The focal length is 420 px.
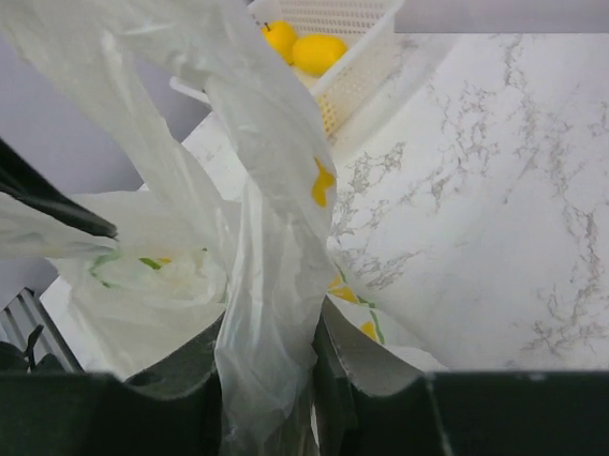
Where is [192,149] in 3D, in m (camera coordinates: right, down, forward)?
(-0.206, -0.145, 0.766)

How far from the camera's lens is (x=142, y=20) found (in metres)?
0.098

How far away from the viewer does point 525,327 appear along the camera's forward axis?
0.356 metres

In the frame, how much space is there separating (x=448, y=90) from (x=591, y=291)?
32.6 centimetres

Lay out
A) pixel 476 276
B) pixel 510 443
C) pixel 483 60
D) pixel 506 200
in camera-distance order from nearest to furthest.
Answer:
pixel 510 443 < pixel 476 276 < pixel 506 200 < pixel 483 60

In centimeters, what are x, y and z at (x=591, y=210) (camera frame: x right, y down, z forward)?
(26.3, -1.6, 39.3)

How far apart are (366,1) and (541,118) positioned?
0.994 feet

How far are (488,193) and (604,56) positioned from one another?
0.732 ft

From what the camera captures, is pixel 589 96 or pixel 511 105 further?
pixel 511 105

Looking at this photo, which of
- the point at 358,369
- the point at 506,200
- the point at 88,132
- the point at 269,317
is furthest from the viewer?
the point at 88,132

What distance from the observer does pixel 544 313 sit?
1.170 ft

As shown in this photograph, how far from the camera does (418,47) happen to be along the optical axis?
65.6 centimetres

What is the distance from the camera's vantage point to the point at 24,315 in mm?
681

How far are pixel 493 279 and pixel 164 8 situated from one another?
374 mm

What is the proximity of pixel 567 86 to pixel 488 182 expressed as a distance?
0.157 metres

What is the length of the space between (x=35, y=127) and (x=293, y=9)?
0.483 m

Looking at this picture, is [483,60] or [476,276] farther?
[483,60]

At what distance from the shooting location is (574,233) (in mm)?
386

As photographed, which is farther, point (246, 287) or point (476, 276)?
point (476, 276)

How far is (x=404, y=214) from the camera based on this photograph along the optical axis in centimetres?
47.9

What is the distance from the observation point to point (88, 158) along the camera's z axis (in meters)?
0.746

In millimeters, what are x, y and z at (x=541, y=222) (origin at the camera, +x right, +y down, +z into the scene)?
(226, -5, 406)

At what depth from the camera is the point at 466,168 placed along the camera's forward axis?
1.578 feet
